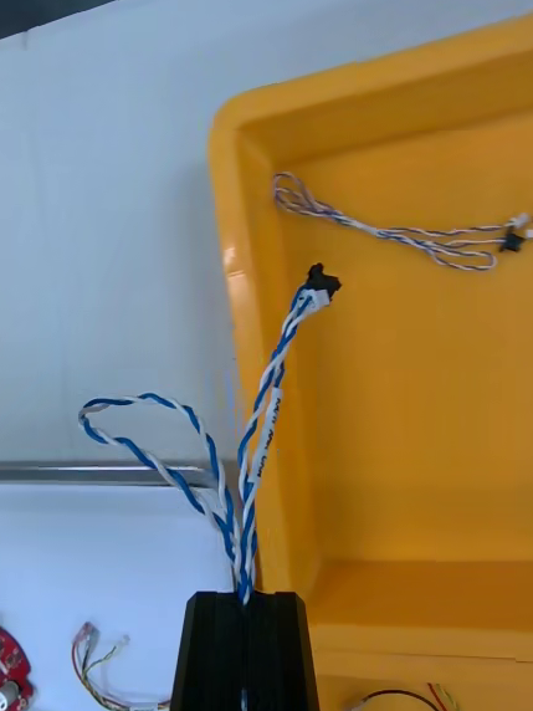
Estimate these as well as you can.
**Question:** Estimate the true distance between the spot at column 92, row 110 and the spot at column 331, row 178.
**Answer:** 7.2 inches.

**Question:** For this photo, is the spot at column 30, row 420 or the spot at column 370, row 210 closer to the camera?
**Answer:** The spot at column 370, row 210.

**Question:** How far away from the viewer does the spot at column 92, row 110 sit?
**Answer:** 13.9 inches.

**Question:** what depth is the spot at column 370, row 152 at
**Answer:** 12.0 inches.

